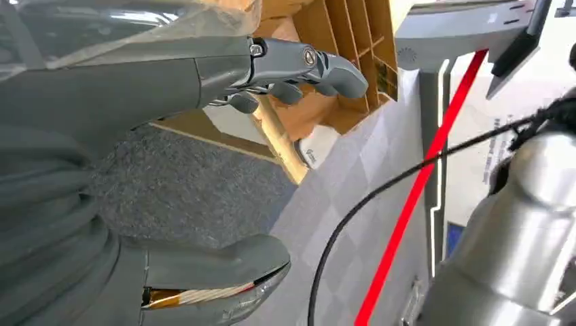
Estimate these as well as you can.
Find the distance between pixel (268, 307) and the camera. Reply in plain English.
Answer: 5.9 feet or so.
